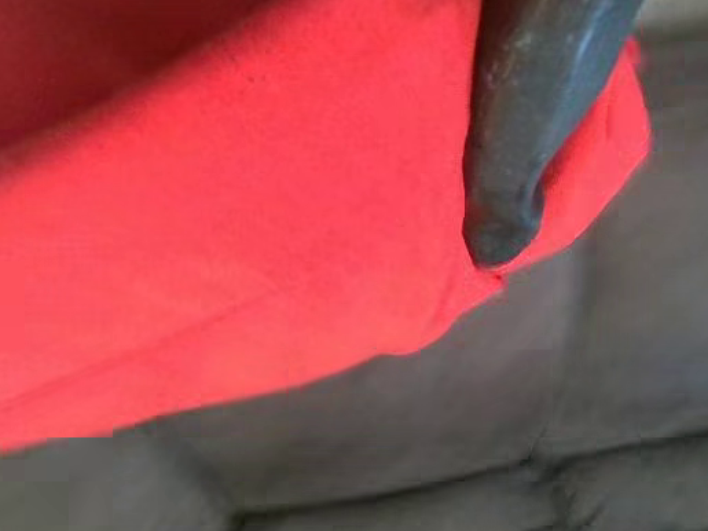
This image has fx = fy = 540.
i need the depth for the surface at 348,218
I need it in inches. 2.5in.
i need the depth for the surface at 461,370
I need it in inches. 22.6in.
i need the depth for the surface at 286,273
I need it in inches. 2.7in.
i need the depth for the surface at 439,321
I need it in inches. 3.5in.
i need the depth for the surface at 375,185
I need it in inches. 2.4in.
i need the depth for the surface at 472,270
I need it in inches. 3.4in.
